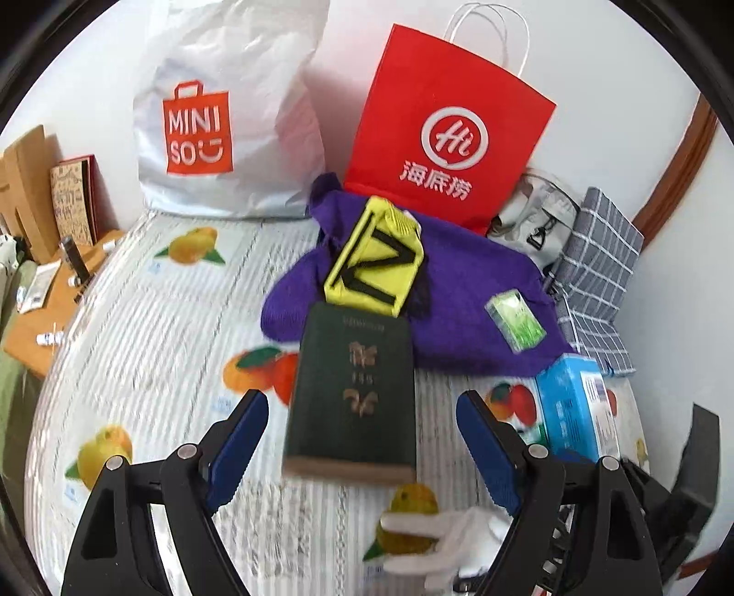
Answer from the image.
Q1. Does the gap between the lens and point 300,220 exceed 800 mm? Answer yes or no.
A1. No.

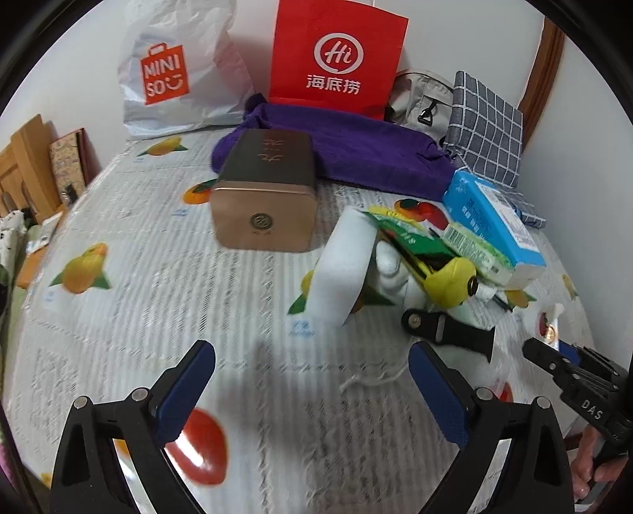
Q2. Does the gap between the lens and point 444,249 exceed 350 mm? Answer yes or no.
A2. No.

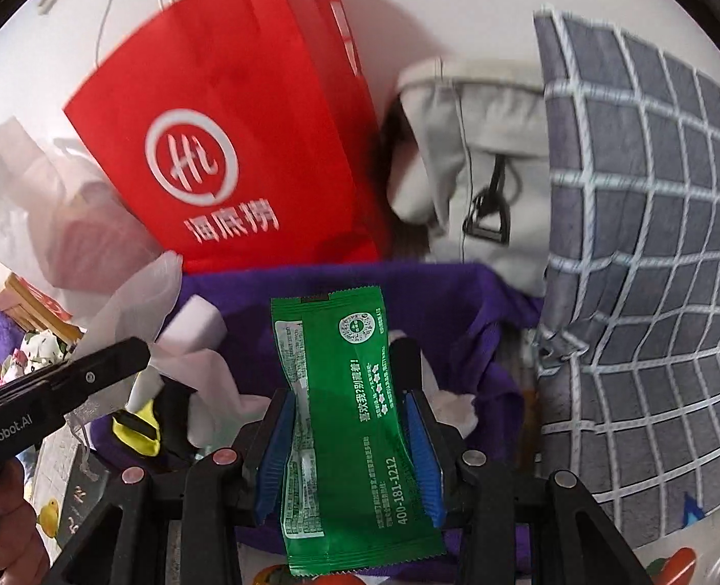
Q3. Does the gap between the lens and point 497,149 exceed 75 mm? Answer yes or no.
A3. Yes.

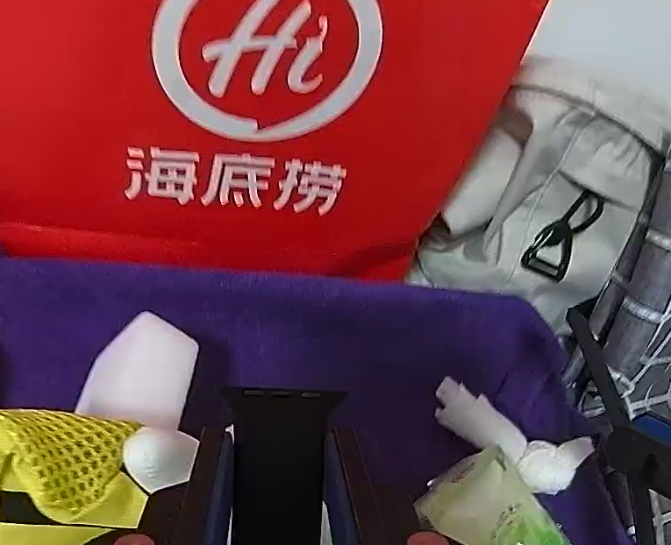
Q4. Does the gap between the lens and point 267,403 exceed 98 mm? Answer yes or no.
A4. Yes.

